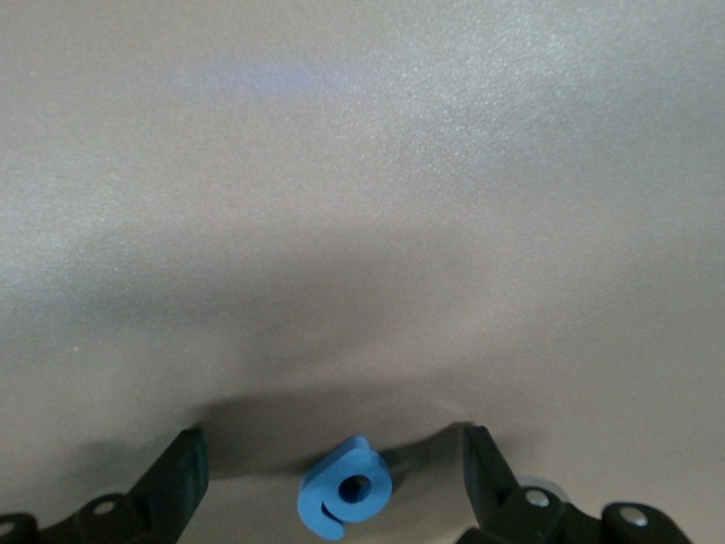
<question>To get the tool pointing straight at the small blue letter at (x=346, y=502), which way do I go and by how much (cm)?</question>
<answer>0.4 centimeters to the right, 1.3 centimeters down.</answer>
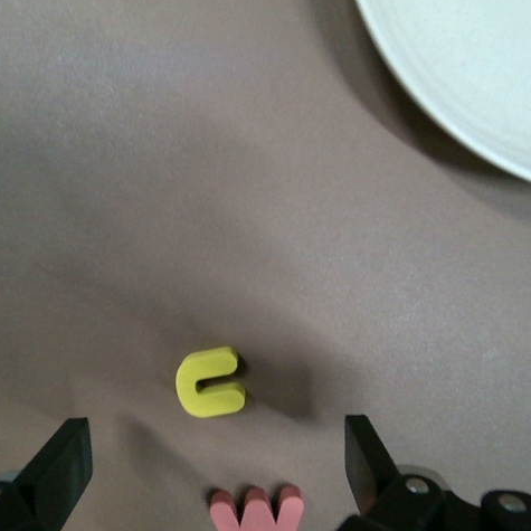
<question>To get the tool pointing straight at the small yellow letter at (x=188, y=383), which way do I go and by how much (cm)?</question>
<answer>1.1 centimeters to the left, 1.6 centimeters up.</answer>
